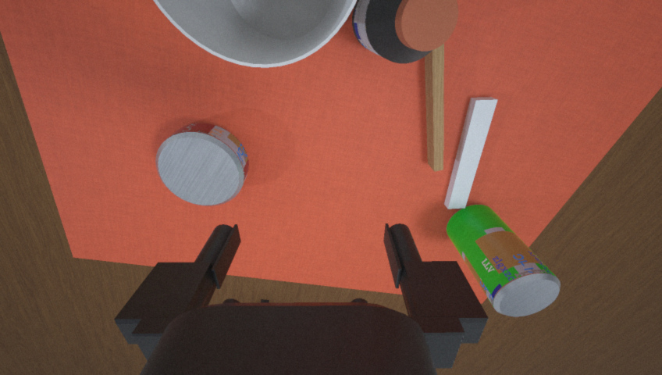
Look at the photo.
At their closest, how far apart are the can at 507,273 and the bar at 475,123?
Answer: ~0.5 centimetres
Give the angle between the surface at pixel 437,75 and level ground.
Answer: ~0°
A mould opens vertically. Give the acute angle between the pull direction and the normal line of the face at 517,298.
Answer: ~0°
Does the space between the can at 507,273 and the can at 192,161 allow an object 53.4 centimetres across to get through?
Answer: no
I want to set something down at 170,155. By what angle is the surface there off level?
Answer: ~0°
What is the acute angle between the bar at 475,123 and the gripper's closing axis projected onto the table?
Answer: ~90°
